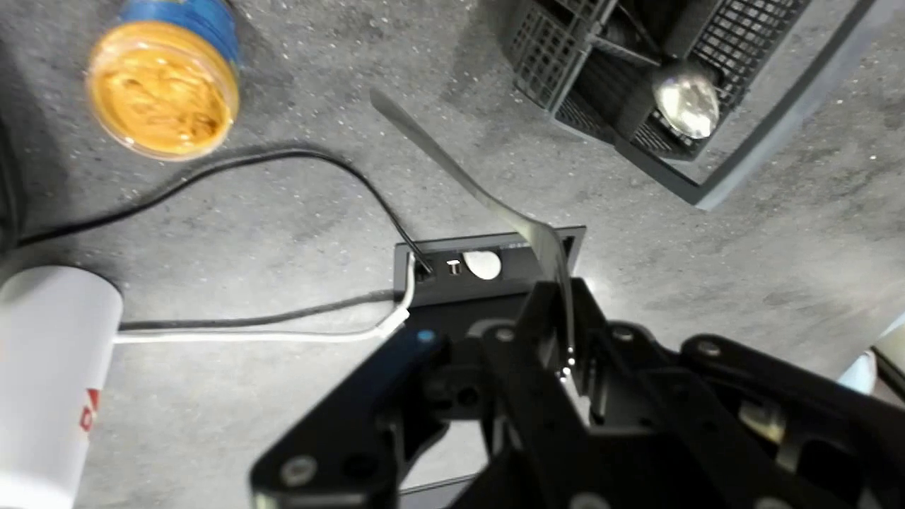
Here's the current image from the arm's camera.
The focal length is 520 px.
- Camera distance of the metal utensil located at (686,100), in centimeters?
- Roughly 35.3 cm.
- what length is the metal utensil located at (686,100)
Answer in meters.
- 0.056 m end to end.
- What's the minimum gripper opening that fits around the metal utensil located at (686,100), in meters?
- Roughly 0.039 m.
